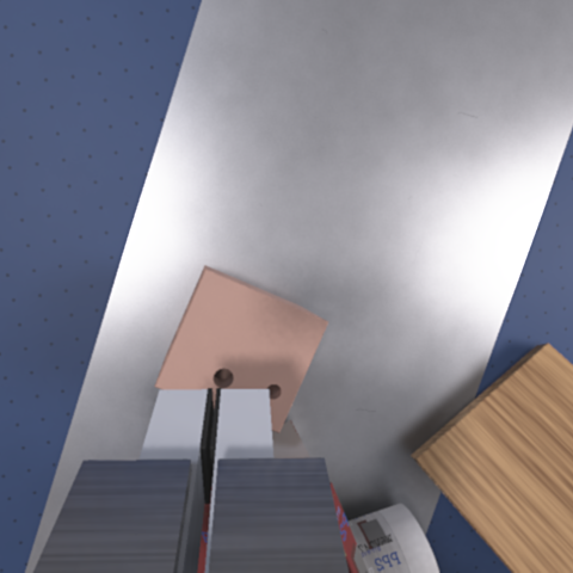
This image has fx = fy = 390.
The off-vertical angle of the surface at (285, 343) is 90°.
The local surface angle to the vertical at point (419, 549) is 52°.
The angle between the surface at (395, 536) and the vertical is 28°.
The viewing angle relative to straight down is 13°.
